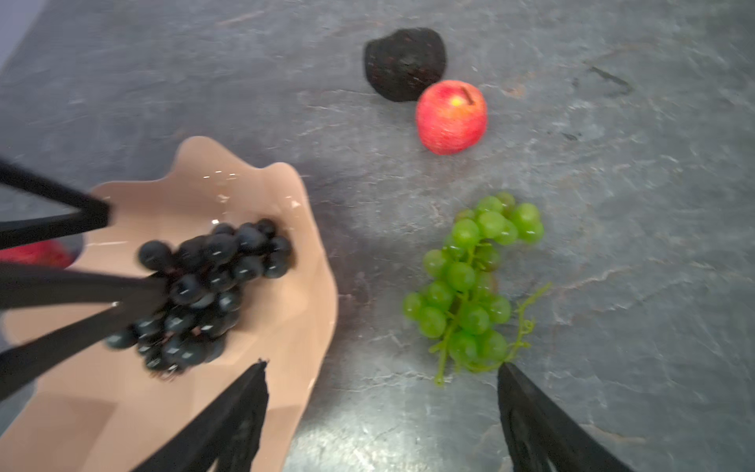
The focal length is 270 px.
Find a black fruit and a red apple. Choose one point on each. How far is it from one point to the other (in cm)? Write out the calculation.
Black fruit: pixel (155, 258), depth ≈ 16.0 cm
Red apple: pixel (452, 109), depth ≈ 20.6 cm
Gap in the image plane ≈ 21.9 cm
Depth gap = 20.6 - 16.0 = 4.6 cm
Distance = √(gap in the image plane² + depth gap²) = √(21.9² + 4.6²) = 22.4 cm
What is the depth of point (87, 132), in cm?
35.2
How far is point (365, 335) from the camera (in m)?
0.21
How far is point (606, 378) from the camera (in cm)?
18.1
